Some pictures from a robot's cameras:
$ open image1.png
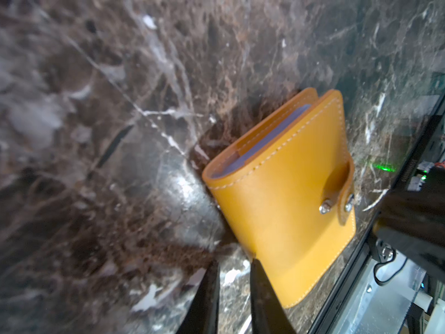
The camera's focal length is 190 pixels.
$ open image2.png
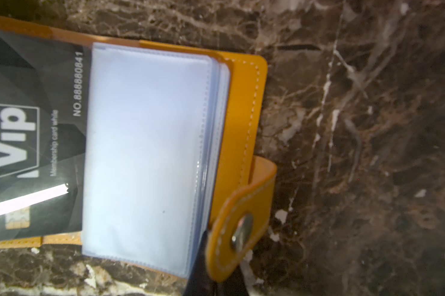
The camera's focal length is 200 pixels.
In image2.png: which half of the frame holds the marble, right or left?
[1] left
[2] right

[2] right

